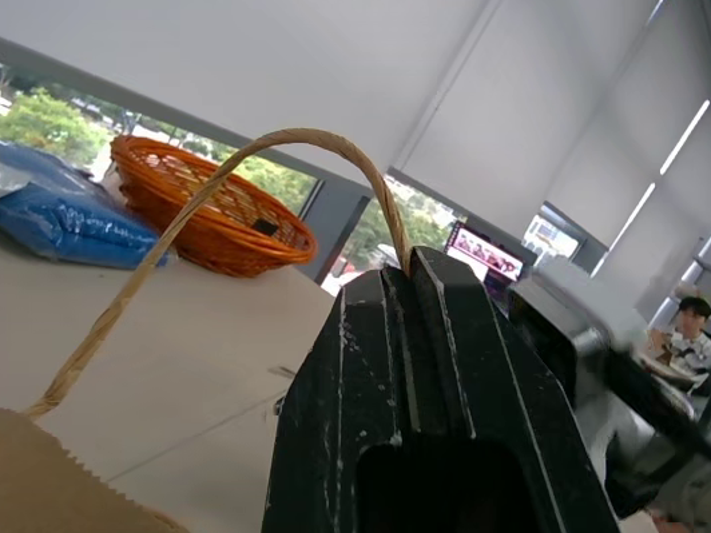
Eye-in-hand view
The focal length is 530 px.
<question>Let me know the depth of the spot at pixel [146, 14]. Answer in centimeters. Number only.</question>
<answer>75.3</answer>
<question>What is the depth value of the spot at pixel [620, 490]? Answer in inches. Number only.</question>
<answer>10.0</answer>
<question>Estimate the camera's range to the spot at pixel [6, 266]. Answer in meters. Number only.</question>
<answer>0.397</answer>
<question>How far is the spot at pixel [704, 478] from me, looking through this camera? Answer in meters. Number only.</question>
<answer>0.247</answer>
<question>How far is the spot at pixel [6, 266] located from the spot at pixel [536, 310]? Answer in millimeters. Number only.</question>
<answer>391</answer>
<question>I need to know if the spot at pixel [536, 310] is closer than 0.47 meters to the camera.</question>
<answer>yes</answer>
